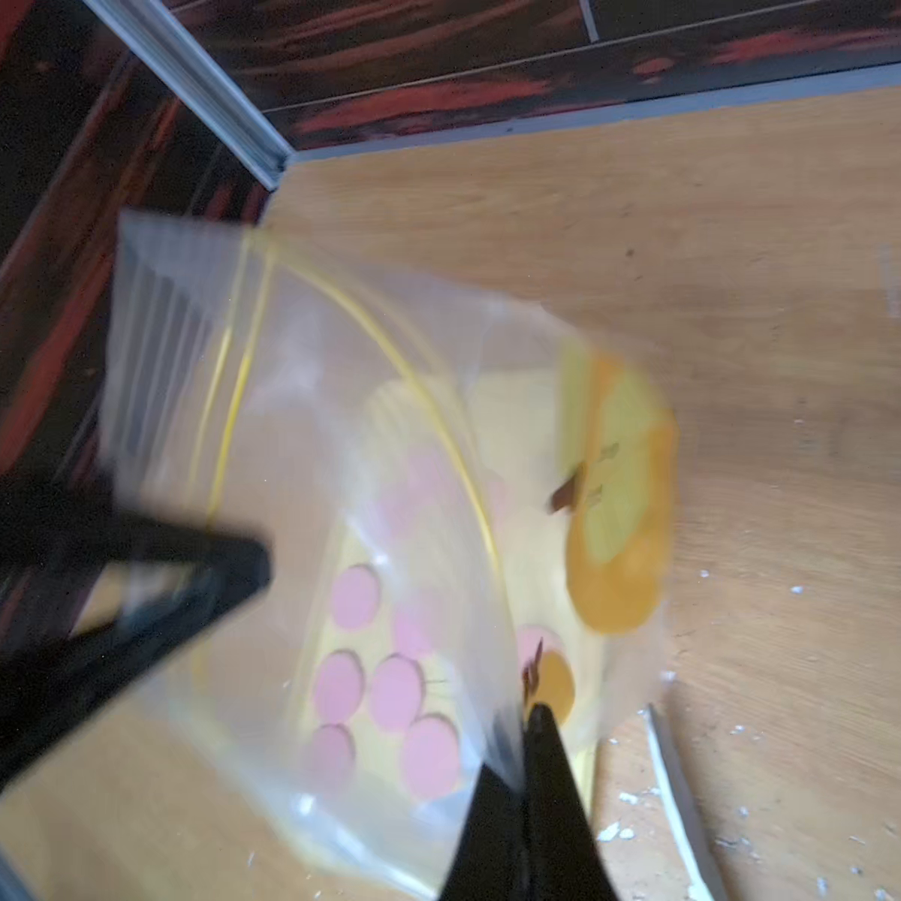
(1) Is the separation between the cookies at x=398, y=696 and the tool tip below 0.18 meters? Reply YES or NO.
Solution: NO
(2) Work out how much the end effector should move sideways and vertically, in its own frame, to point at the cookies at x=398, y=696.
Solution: left by 0.078 meters; down by 0.199 meters
